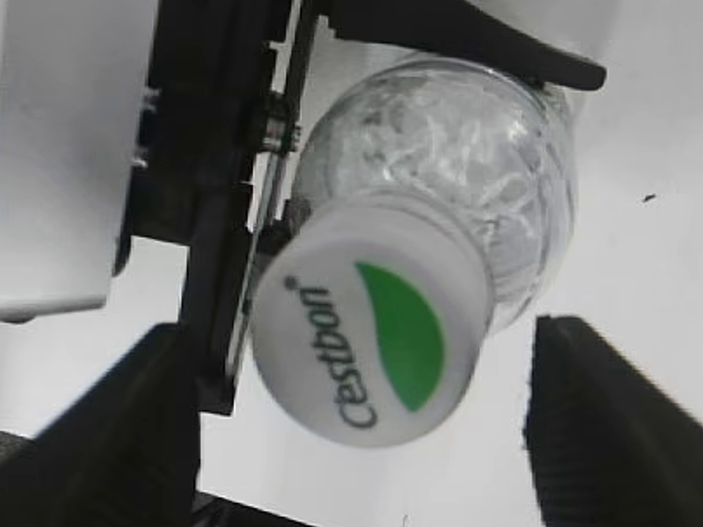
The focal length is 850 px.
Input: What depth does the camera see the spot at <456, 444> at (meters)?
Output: 0.329
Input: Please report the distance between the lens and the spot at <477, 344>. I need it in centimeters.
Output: 11.5
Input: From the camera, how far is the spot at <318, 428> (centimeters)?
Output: 12.1
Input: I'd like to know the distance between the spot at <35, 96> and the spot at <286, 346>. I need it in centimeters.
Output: 5.0
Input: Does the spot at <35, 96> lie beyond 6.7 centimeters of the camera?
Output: yes
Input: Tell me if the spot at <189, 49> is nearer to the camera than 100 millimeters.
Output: no
